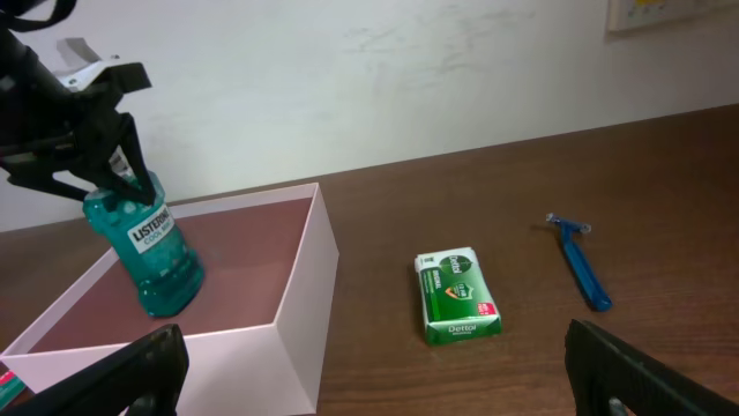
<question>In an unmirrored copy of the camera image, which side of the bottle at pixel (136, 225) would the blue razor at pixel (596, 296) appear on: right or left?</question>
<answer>right</answer>
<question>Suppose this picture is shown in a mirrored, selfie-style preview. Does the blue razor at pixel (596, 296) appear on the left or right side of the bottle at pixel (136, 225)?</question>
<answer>left</answer>
